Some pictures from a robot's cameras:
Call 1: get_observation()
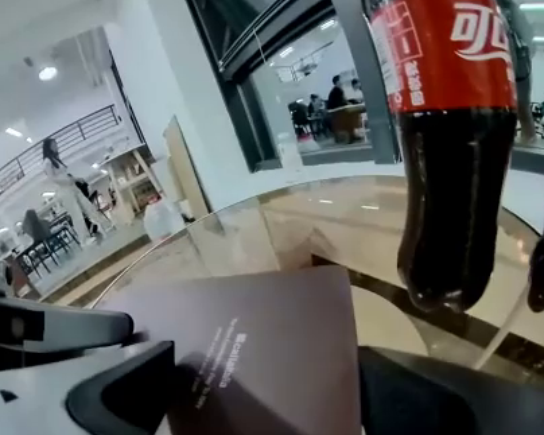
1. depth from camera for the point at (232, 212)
0.50 meters
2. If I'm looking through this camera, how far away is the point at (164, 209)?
1.28 meters
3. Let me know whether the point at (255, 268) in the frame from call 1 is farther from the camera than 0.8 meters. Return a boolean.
False
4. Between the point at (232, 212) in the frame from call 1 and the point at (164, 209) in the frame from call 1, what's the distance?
1.00 meters
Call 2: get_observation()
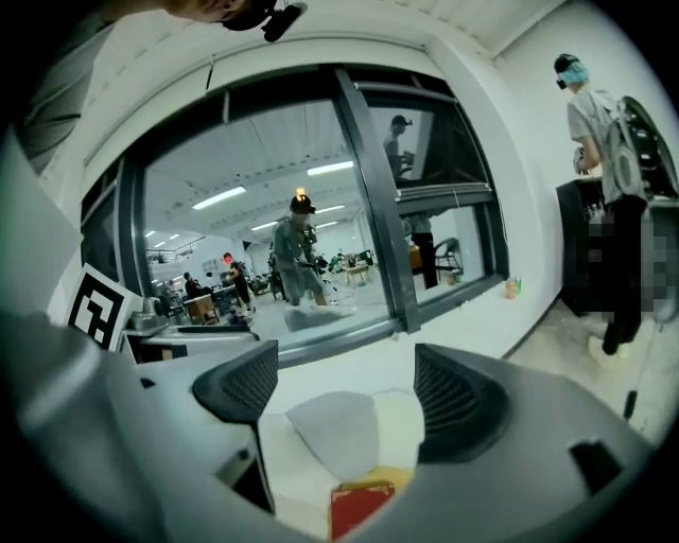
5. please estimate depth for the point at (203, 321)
2.89 meters
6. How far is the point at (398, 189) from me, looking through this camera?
0.73 meters
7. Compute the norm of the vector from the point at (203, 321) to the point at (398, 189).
4.50 meters
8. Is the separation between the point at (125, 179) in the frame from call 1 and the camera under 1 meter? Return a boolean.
False
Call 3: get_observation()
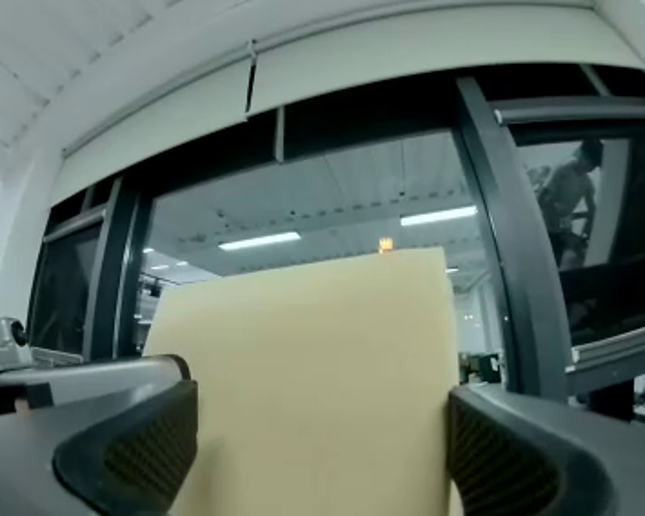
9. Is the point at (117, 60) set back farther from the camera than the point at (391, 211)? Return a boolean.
False
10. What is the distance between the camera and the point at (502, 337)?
0.74 meters
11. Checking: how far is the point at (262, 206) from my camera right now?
3.27 meters
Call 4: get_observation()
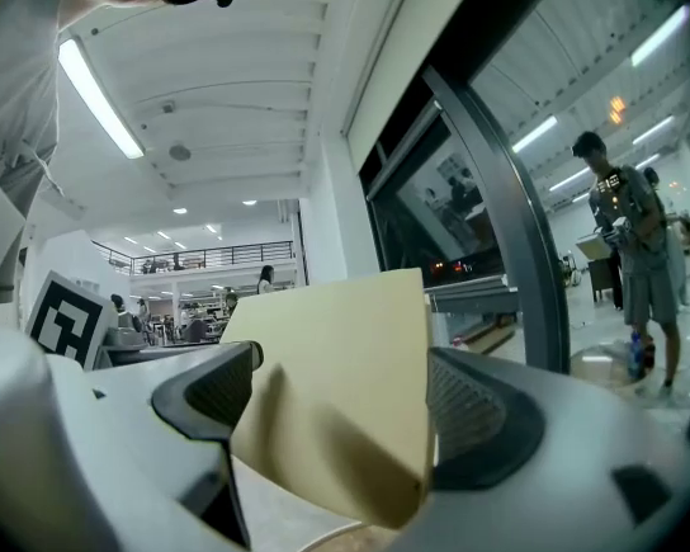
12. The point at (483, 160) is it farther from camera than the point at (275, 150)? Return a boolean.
False
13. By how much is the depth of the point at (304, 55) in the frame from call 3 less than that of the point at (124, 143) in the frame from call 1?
4.70 meters
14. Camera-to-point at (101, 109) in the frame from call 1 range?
5.04 meters
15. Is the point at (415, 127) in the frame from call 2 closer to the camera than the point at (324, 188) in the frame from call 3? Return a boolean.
True
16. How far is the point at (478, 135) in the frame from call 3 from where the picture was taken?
0.74 meters
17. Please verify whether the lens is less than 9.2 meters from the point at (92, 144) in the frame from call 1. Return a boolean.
True
